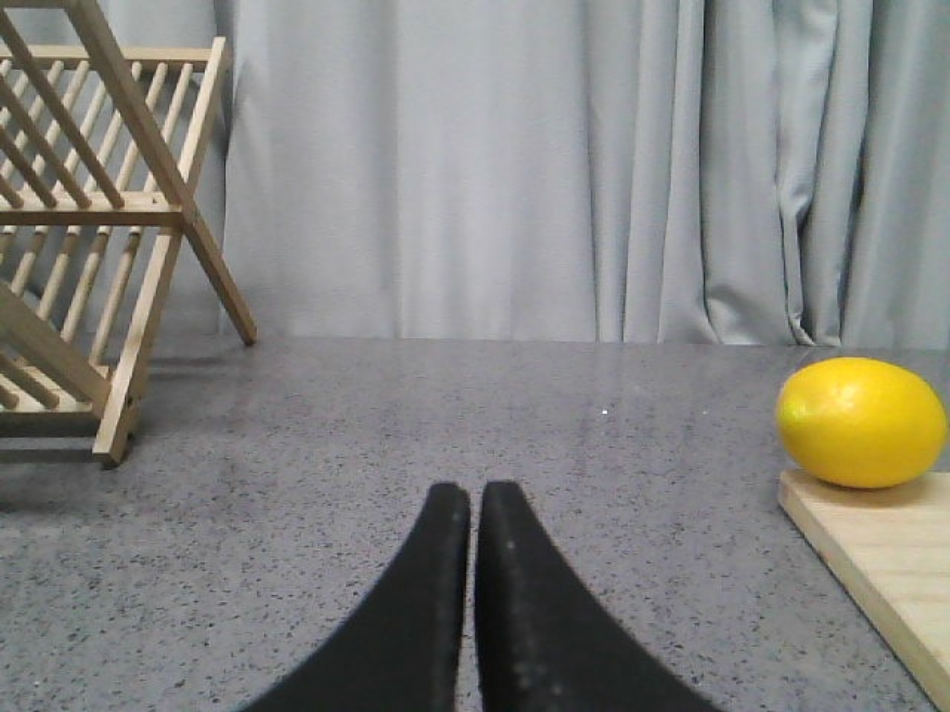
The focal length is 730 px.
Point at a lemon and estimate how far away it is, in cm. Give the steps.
Location: (863, 423)
Endpoints: (862, 358), (862, 487)
Span in pixels = 487 − 358 = 129 px
Actual span ≈ 6.2 cm
Depth = focal length × actual span / span in pixels = 730 × 6.2 / 129 = 35.1 cm
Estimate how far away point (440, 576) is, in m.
0.084
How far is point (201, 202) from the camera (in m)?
0.716
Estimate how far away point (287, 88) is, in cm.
67.4
